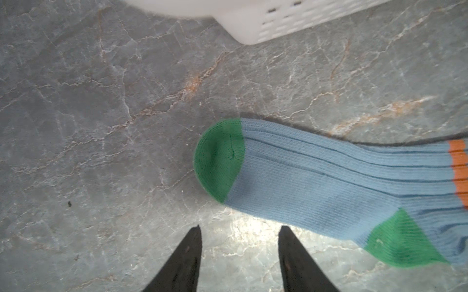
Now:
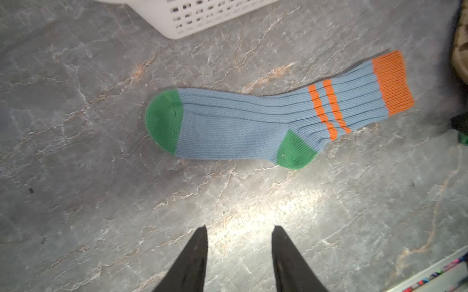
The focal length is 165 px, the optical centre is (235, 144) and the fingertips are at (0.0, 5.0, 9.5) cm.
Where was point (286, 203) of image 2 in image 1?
out of view
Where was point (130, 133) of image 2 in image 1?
[173, 162]
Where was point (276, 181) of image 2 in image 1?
[355, 269]
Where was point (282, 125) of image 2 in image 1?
[390, 198]
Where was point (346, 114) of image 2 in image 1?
out of view
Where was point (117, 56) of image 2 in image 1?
[170, 60]
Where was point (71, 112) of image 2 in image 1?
[112, 125]
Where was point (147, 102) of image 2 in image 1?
[199, 126]
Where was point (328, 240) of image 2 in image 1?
out of view
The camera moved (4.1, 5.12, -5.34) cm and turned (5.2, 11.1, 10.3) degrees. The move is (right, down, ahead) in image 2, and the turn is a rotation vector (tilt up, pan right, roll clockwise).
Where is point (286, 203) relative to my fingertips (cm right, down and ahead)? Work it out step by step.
Same point in image 1: out of view, so can't triangulate
Estimated depth ≈ 20.1 cm
Right of the camera ≈ 6.2 cm
Down from the camera ≈ 6.8 cm
Offset = (right, down, depth) - fingertips = (6.2, 6.8, 20.1) - (0.0, 5.0, 9.5) = (6.2, 1.8, 10.6) cm
Is that point where the fingertips would close? no
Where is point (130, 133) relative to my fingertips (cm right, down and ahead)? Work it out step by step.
Same point in image 1: (173, 162)
Lens distortion: small
With the camera's turn undone = (173, 162) rotated by (-5.2, -11.1, -10.3) degrees = (138, 195)
Disparity in y = 195 - 133 = 62 px
Pixels from centre = 195 - 144 = 51 px
Depth = (focal length × move down - pixels from centre × move ahead) / disparity = (165 × 5.12 - 51 × (-5.34)) / 62 = (844.8 - (-272.34)) / 62 = 1117.14 / 62 = 18.0 cm
Right of the camera = (x - centre x) × depth / focal length = (130 - 235) × 18.0 / 165 = -11.5 cm
Down from the camera = (y - centre y) × depth / focal length = (133 - 144) × 18.0 / 165 = -1.2 cm
Offset = (right, down, depth) - fingertips = (-11.5, -1.2, 18.0) - (0.0, 5.0, 9.5) = (-11.5, -6.2, 8.5) cm
Is that point where the fingertips would close? no
